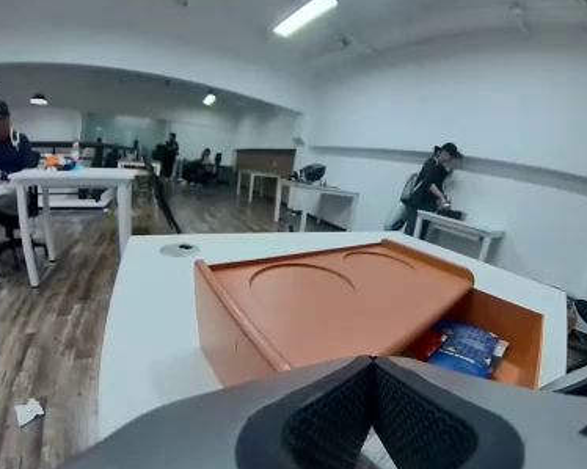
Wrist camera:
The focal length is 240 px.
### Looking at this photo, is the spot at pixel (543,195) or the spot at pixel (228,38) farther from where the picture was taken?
spot at pixel (228,38)

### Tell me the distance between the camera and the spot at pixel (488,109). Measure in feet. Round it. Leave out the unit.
6

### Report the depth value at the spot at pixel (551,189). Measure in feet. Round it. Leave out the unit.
4

